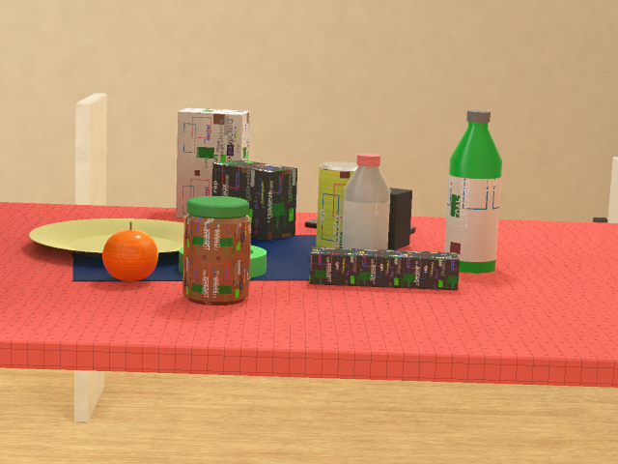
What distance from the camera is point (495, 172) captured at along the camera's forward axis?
164.3 cm

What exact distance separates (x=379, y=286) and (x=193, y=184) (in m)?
0.505

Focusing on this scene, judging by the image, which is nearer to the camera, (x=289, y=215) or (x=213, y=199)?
(x=213, y=199)

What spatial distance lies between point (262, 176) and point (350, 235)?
0.208 metres

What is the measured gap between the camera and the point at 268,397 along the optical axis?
343.7 cm

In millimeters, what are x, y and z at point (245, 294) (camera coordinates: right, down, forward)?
(-71, 70, 1451)

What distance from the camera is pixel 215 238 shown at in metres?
1.416

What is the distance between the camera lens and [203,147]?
1.949 m

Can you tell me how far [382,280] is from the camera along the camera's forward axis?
154.9 cm

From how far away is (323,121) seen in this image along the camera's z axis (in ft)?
15.504

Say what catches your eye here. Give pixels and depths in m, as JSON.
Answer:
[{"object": "bottle", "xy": [366, 206], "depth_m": 1.637}]

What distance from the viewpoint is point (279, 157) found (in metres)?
4.652

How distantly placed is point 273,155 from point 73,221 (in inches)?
112.14

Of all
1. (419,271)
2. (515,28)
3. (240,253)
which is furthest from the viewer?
(515,28)

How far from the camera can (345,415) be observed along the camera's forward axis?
3319mm

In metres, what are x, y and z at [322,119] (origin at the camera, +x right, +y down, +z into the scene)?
(0.048, -0.412, 4.720)

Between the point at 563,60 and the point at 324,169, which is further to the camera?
the point at 563,60

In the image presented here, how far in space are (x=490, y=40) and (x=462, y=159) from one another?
3.529m
